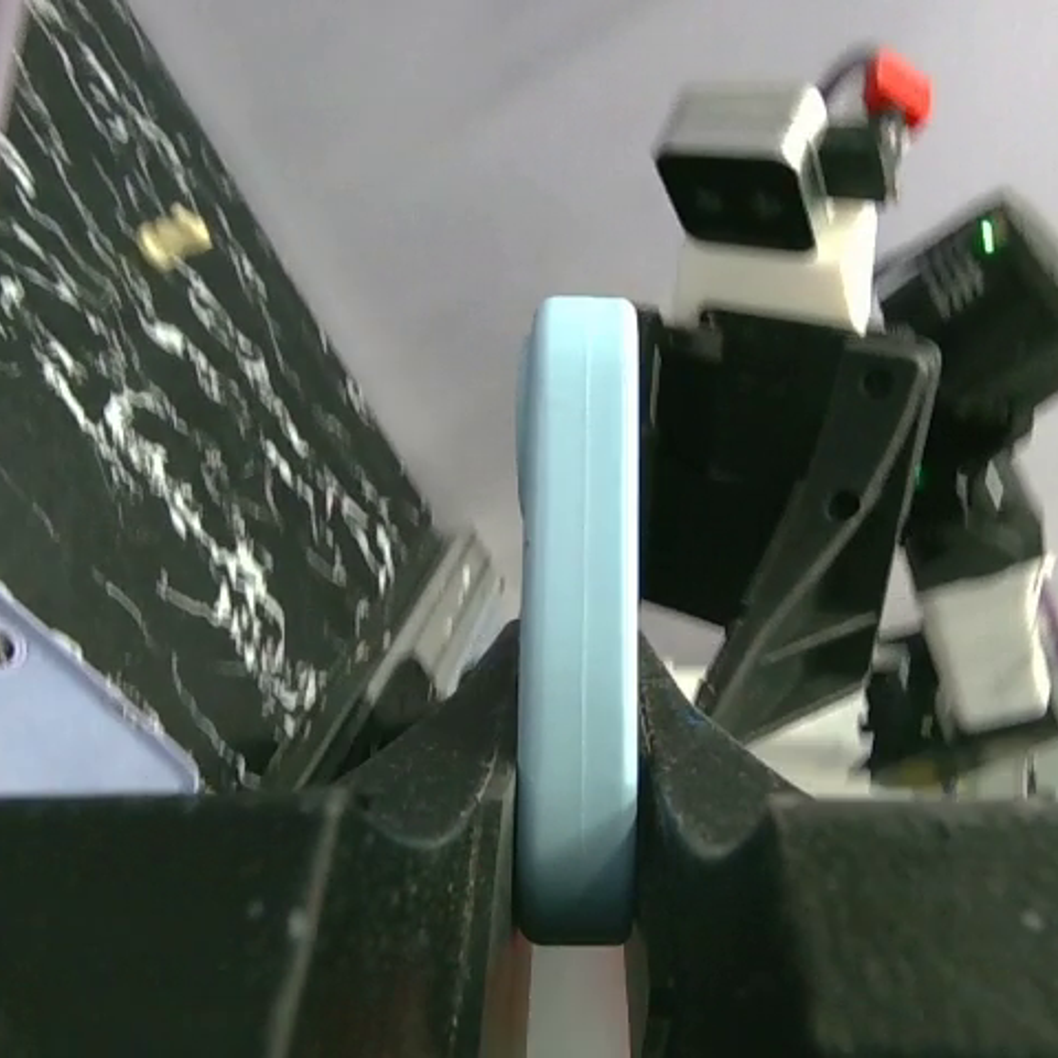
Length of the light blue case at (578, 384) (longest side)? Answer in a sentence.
Judging from the image, the light blue case at (578, 384) is about 69 millimeters long.

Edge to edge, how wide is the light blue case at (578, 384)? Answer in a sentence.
From the image, the width of the light blue case at (578, 384) is estimated at 12 millimeters.

